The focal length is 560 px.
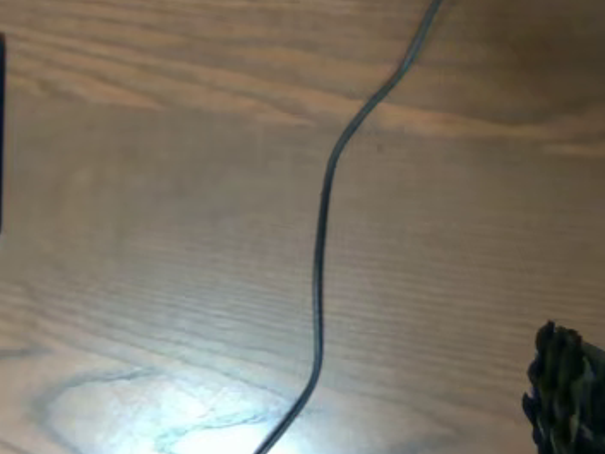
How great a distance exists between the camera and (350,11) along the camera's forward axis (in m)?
0.373

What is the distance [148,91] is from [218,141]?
0.064 m

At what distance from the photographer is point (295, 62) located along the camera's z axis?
374 mm

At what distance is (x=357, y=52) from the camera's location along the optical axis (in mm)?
371

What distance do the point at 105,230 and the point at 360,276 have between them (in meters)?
0.178

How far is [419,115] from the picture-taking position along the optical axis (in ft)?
1.200

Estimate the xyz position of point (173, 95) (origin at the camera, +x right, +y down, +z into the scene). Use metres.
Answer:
(-0.091, -0.093, 0.380)

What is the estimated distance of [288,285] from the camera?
367 millimetres

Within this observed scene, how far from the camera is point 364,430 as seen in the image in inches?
14.13

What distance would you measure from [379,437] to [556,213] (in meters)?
0.174

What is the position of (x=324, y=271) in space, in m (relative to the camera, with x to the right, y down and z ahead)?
(0.013, 0.028, 0.366)

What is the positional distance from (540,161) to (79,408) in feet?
1.124

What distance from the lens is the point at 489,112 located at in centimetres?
36.2

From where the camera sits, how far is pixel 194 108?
1.241 feet

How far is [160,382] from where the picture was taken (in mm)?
371

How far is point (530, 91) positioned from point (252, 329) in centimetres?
23.1

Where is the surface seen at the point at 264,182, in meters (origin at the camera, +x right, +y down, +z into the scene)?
(-0.026, -0.030, 0.371)

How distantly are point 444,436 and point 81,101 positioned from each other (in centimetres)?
32.9
